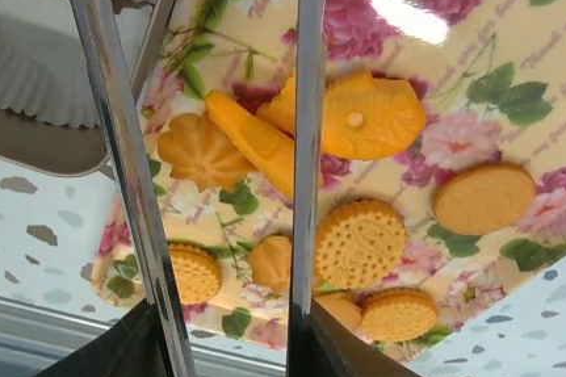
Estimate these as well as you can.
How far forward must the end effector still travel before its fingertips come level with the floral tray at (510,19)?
Roughly 94 mm.
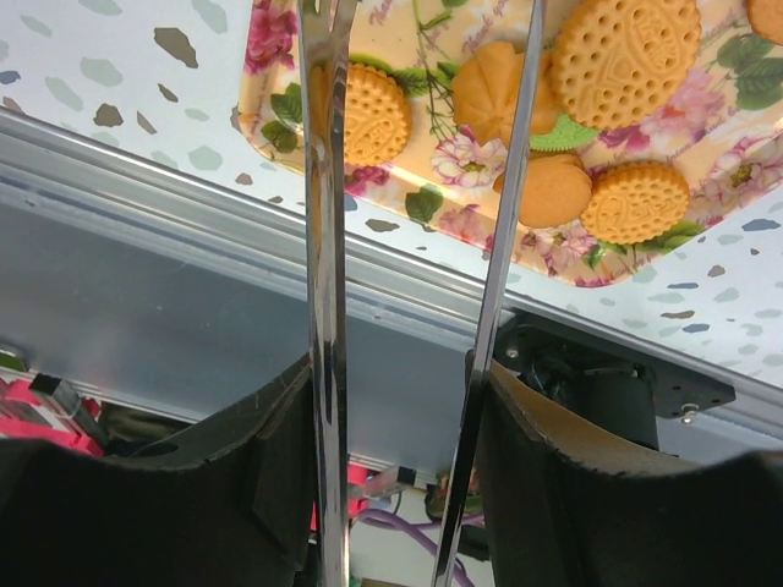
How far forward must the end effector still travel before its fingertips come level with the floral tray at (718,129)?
Roughly 95 mm.
